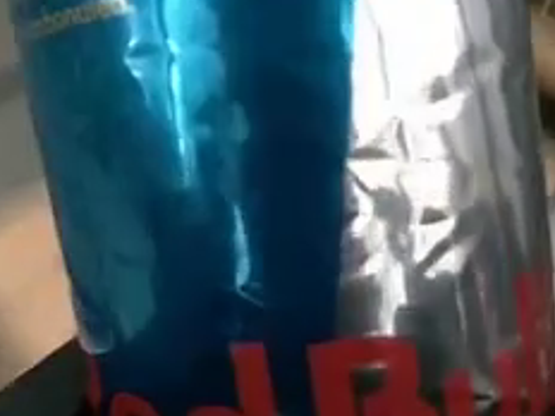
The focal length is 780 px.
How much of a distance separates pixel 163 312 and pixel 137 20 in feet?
0.081

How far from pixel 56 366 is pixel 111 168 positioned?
0.031 meters

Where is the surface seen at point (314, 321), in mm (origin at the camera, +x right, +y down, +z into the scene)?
(3, 9, 64)

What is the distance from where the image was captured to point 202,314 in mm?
66

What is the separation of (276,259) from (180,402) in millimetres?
16

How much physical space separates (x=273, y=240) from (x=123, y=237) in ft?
0.045

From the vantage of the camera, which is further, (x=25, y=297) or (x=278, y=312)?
(x=25, y=297)

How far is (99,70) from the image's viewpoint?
6.4 cm

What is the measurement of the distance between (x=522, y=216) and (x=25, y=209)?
0.383 m

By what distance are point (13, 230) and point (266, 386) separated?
1.201 feet

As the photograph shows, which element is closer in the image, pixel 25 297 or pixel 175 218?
pixel 175 218

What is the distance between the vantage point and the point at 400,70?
6.1 cm

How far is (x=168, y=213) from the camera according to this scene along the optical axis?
0.065m

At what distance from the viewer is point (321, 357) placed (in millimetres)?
65

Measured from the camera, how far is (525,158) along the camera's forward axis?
0.069 metres

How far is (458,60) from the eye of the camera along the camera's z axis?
0.062 m

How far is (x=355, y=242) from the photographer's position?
0.064m

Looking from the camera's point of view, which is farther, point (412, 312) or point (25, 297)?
point (25, 297)

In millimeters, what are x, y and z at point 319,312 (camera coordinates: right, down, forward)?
(3, 9, 64)

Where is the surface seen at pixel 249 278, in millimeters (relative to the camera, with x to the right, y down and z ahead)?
(-2, 6, 65)

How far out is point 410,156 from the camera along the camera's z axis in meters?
0.063
